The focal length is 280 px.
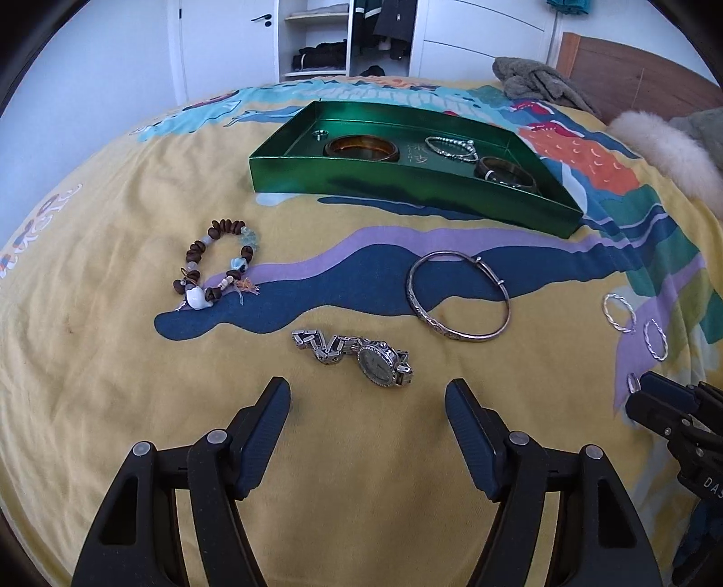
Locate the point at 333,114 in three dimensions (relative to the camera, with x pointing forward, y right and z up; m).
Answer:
(0.330, -0.049, 0.278)

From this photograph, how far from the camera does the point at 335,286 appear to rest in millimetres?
156

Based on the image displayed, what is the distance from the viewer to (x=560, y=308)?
0.160 metres

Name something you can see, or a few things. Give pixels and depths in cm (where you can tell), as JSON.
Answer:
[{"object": "small ring", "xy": [321, 133]}, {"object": "amber bangle", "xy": [361, 147]}, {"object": "silver bangle", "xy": [458, 296]}, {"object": "dark bangle", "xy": [505, 174]}, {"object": "wristwatch", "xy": [360, 352], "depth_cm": 13.0}, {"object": "yellow bedspread", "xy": [113, 384]}]

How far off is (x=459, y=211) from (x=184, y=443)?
0.246 meters

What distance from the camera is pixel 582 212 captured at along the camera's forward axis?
18.8 centimetres

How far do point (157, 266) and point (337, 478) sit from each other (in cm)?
18.8

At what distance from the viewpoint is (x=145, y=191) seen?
22.5 centimetres

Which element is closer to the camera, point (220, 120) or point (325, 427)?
point (325, 427)

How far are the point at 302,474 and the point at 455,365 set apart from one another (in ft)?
0.296

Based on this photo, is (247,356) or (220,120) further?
(220,120)

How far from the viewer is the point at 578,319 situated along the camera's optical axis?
154 mm

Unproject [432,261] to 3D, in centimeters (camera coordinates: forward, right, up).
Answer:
(17.8, 4.3, 3.0)

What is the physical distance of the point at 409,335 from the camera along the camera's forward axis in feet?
0.473

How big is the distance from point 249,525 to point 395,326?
122mm

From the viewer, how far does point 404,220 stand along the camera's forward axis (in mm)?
196

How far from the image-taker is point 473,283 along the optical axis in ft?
0.561

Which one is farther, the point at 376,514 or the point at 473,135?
the point at 473,135
